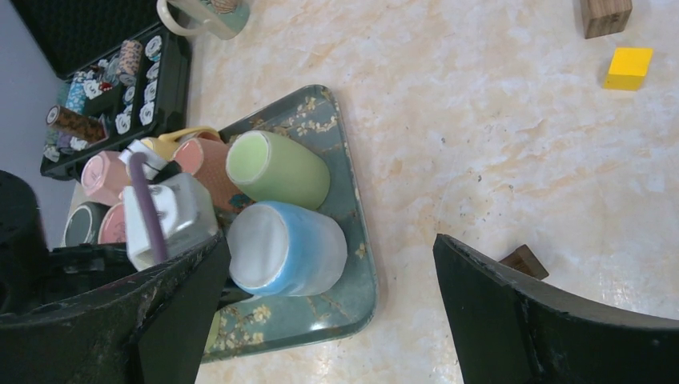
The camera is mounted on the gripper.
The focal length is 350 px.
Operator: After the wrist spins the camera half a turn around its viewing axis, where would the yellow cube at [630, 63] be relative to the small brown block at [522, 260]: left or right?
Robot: Left.
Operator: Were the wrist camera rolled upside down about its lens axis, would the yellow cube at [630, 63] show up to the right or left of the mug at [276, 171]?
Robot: Left.
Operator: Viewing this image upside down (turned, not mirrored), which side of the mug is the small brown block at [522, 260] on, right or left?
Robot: Left.
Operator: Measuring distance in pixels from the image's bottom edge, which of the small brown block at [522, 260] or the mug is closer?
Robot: The small brown block.
